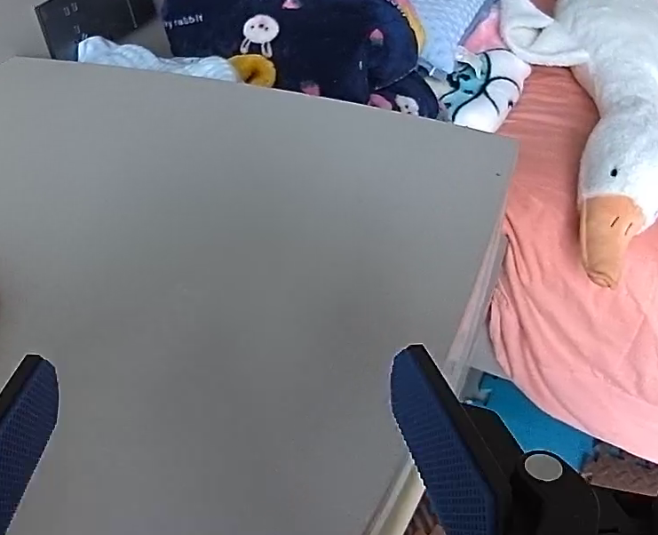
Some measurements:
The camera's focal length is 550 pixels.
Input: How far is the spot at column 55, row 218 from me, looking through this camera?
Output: about 11.4 inches
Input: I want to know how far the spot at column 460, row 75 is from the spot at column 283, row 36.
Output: about 13.9 inches
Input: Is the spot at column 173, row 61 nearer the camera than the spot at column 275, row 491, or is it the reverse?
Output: the spot at column 275, row 491
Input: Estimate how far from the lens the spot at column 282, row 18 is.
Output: about 20.5 inches
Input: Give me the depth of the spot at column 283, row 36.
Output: about 20.4 inches
